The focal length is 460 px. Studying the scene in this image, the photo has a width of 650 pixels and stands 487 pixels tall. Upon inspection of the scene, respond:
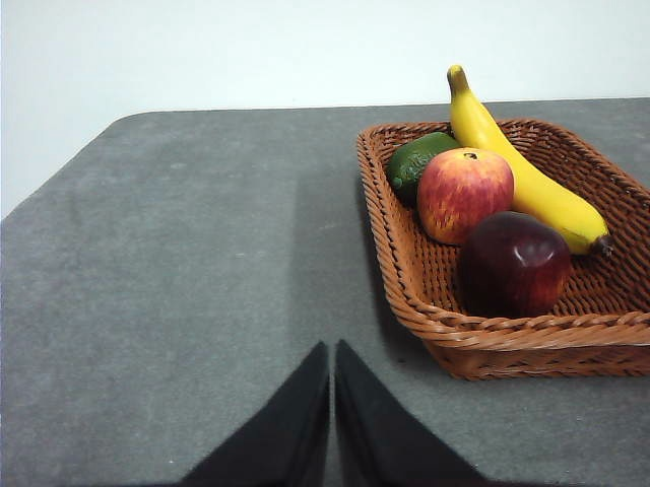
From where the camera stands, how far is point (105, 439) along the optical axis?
23.3 centimetres

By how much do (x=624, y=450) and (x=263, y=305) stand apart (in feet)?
0.719

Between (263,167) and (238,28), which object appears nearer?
(263,167)

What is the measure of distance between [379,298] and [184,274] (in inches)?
5.85

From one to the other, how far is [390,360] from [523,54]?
592 millimetres

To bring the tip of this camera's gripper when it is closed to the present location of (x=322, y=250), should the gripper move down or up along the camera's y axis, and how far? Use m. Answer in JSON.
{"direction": "up", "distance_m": 0.025}

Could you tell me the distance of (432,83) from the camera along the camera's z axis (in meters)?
0.701

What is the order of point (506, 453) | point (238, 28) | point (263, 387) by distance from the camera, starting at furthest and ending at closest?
point (238, 28), point (263, 387), point (506, 453)

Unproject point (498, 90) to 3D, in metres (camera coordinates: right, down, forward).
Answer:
(0.255, -0.237, 0.714)

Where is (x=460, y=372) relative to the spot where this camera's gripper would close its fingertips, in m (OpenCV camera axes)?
(0.068, 0.040, 0.126)

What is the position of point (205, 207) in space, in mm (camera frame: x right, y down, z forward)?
(-122, -35, 442)

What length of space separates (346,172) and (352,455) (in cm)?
42.8

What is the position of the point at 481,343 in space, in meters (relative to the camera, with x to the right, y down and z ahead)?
(0.067, 0.045, 0.207)

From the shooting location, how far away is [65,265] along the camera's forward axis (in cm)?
36.3

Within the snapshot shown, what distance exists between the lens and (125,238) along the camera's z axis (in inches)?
15.51

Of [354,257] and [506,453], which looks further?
[354,257]

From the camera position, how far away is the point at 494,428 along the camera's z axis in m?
0.236

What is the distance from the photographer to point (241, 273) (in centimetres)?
35.1

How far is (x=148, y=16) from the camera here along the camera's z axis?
625mm

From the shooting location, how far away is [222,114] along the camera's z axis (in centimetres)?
69.3

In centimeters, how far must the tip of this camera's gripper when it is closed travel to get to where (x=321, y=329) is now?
17.7

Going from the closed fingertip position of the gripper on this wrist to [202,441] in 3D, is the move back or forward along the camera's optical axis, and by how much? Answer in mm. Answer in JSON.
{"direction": "forward", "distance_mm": 109}

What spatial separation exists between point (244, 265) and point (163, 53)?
442mm

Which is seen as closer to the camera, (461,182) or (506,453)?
(506,453)

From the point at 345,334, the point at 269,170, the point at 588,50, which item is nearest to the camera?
the point at 345,334

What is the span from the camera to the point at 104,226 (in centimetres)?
41.1

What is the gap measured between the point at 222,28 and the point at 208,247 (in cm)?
39.8
